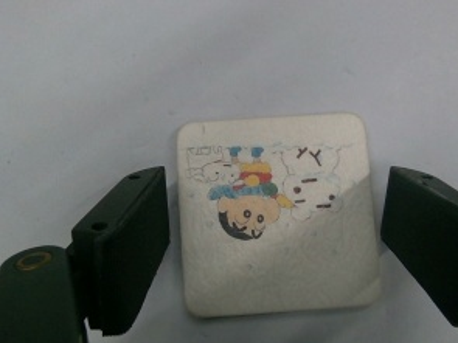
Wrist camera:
how wide would u say the square coaster @ 280,249 is
Answer in mm.
Answer: The span of the square coaster @ 280,249 from edge to edge is 57 mm.
